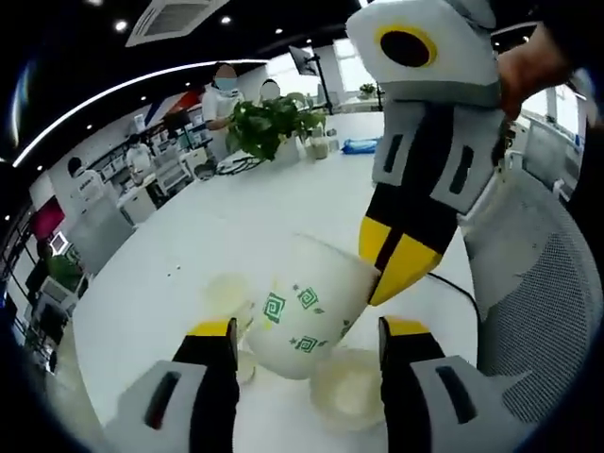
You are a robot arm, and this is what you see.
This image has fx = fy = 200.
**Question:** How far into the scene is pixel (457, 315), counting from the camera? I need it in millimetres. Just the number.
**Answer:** 197

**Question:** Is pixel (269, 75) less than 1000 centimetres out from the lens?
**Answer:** yep

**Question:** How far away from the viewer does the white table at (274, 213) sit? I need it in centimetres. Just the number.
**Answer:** 50.4

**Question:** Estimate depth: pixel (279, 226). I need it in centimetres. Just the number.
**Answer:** 45.2

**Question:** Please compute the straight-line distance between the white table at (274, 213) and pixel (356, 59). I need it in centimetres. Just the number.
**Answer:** 533.3

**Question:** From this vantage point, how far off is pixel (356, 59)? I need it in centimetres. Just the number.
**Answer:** 358.5

